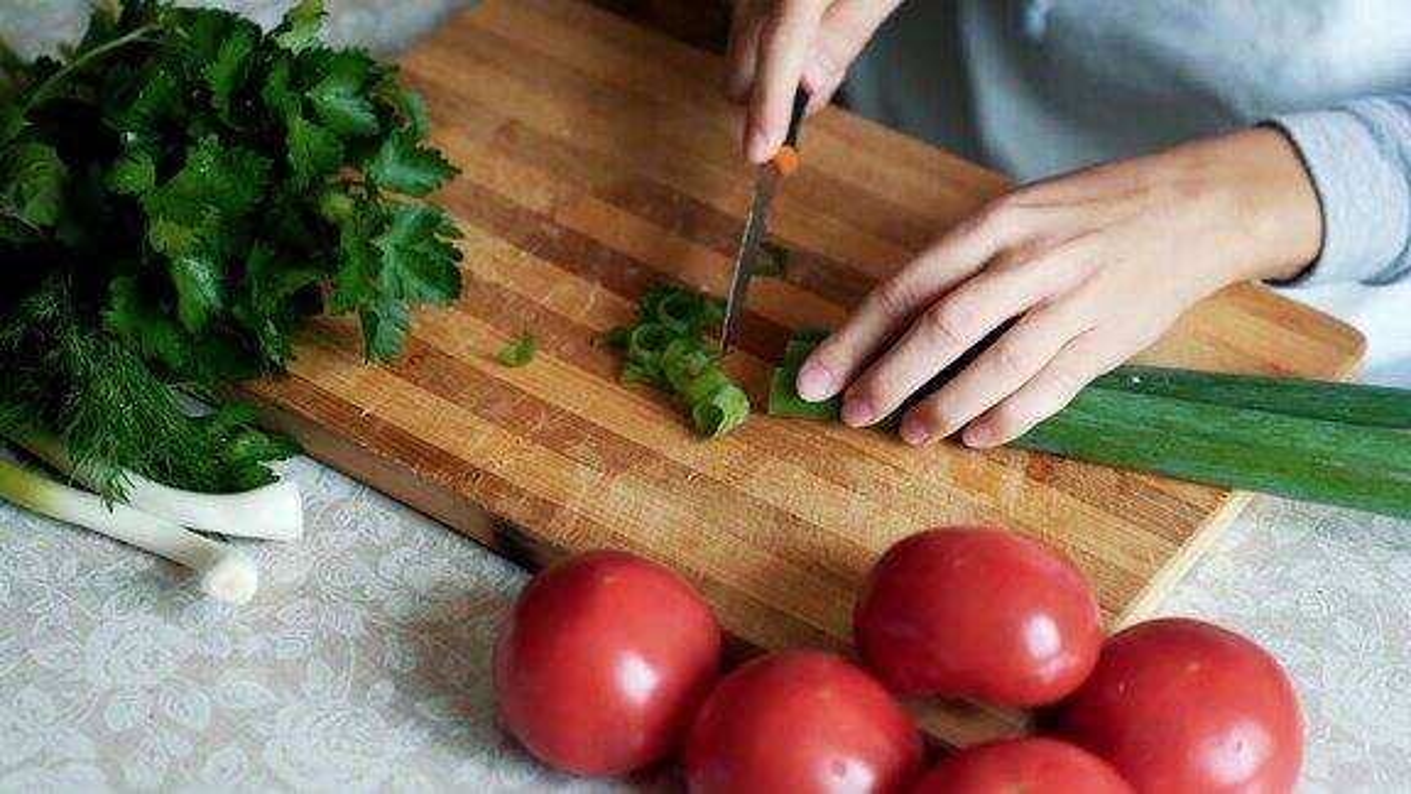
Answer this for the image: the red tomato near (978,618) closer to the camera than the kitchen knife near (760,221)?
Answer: Yes.
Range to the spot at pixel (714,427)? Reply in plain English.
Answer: Around 95.1 centimetres.
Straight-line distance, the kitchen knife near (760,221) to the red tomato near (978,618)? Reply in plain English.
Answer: roughly 22.7 centimetres
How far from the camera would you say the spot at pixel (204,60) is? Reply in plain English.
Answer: It's about 93.5 centimetres away.
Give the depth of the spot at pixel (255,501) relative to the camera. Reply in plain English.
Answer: About 91.7 centimetres.
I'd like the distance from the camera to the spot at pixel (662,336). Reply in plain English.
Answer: 98.6 centimetres, roughly.
